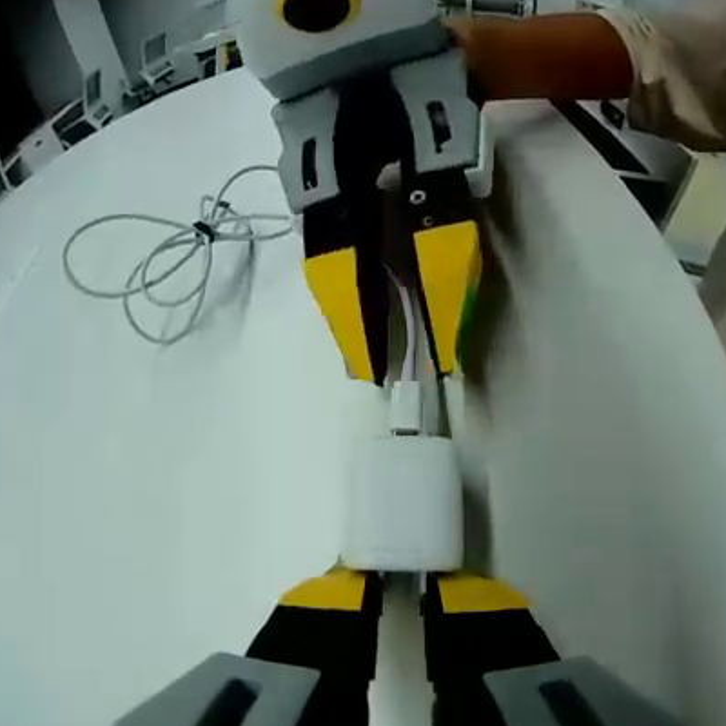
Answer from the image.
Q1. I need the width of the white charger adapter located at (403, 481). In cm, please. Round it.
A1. 3 cm

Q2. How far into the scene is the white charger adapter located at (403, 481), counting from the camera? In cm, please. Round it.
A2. 10 cm

